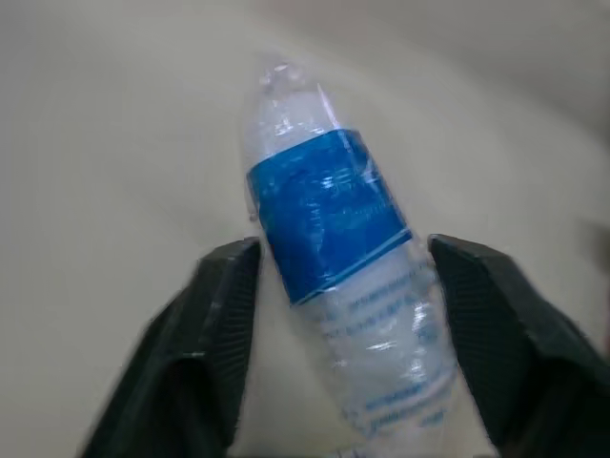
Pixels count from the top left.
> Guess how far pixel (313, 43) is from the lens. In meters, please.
Approximately 0.124 m.
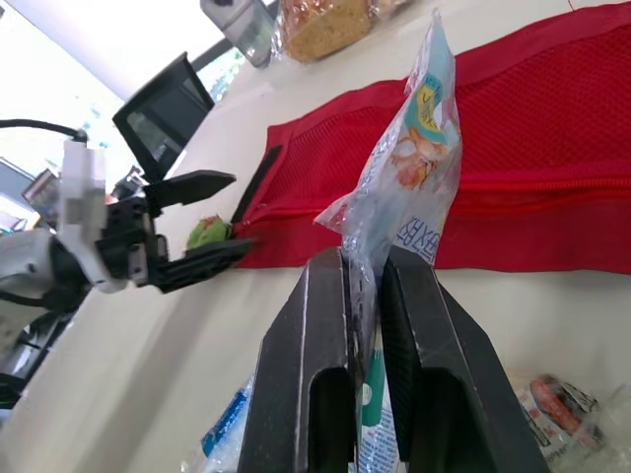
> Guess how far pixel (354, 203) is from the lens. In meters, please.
Approximately 0.086 m.
